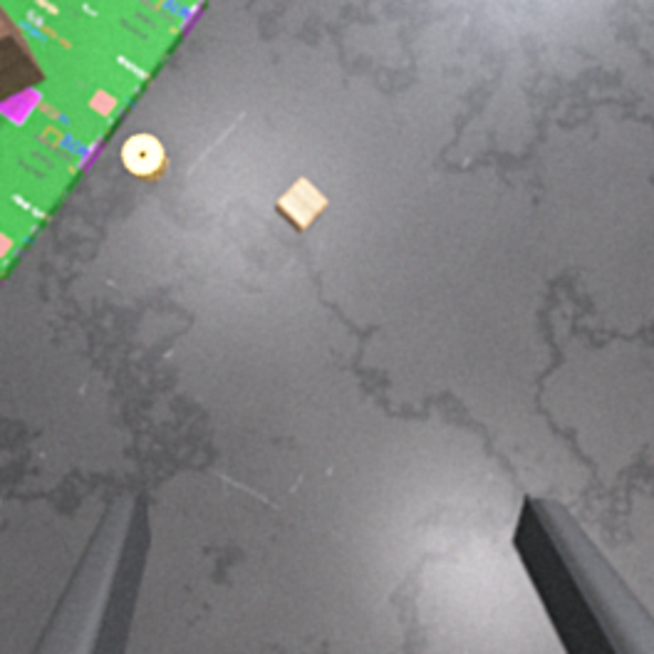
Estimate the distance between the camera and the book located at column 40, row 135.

282 millimeters

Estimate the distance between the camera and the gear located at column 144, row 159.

282 millimeters

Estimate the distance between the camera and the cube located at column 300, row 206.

292 millimeters

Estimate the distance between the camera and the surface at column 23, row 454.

290 millimeters

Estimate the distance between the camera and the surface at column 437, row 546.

320 millimeters

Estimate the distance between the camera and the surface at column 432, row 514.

320 millimeters

